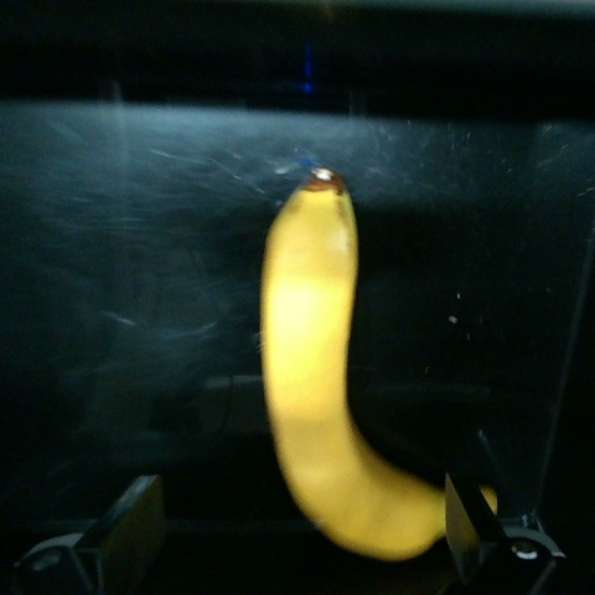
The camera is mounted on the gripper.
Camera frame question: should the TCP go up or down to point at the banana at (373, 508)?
down
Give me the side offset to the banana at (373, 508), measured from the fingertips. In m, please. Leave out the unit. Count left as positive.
-0.027
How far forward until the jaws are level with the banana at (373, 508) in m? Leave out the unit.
0.049
